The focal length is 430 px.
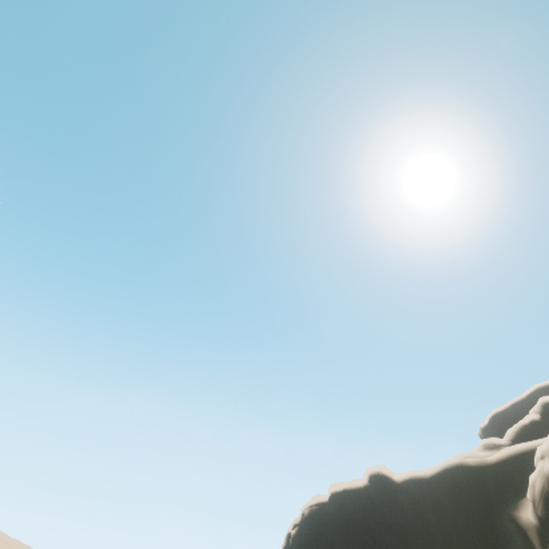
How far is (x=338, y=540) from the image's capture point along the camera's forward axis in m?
38.9

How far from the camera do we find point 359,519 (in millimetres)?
38838

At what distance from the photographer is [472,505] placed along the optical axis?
107 ft

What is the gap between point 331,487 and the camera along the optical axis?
42571 mm

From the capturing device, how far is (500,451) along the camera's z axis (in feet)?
113

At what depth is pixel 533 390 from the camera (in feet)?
161

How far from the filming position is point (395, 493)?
37679 millimetres

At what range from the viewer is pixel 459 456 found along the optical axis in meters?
35.2

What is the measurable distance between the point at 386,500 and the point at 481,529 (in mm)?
8394

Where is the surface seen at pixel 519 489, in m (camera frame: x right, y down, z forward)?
(16.32, 14.03, 31.44)

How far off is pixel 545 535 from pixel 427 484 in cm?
1080

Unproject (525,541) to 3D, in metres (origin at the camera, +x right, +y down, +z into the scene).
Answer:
(14.05, 14.67, 26.74)

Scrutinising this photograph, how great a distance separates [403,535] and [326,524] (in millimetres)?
7211

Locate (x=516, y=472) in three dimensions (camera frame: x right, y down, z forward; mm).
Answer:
(16946, 13516, 32832)

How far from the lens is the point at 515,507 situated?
2896 centimetres
